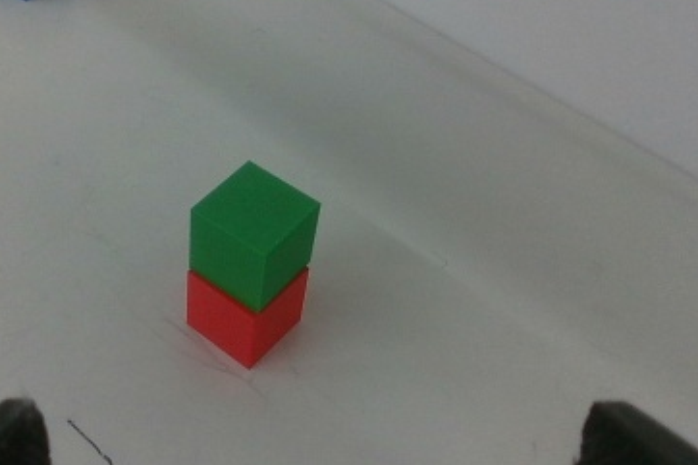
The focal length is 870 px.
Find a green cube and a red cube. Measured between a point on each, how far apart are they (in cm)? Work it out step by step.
Green cube: at (257, 217), depth ≈ 45.2 cm
Red cube: at (243, 330), depth ≈ 48.8 cm
Offset across the image ≈ 6.4 cm
Depth offset = 48.8 − 45.2 = 3.6 cm
Straight-line distance = √(offset across the image² + depth offset²) = √(6.4² + 3.6²) = 7.3 cm
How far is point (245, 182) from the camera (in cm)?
46.7
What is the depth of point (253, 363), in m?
0.508
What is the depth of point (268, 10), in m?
0.758
